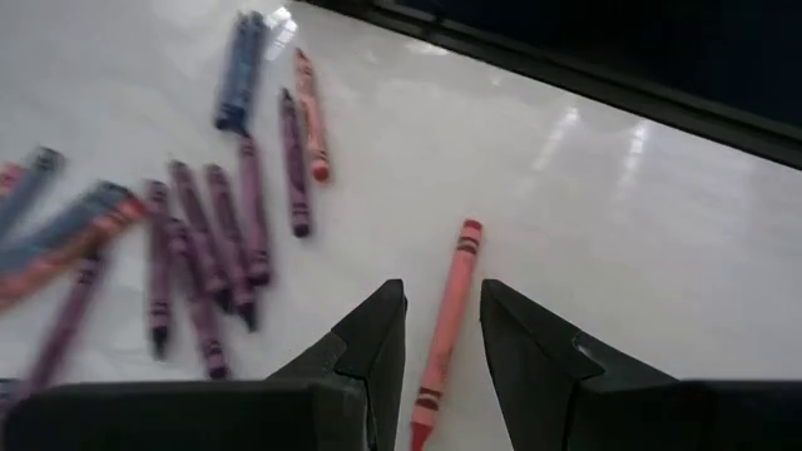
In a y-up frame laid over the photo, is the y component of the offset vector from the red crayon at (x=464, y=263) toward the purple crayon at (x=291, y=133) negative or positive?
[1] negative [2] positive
[2] positive
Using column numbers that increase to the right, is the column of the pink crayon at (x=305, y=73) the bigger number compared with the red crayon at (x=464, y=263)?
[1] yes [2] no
[2] no
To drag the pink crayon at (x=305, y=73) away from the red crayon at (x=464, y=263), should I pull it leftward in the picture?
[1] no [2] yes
[2] yes
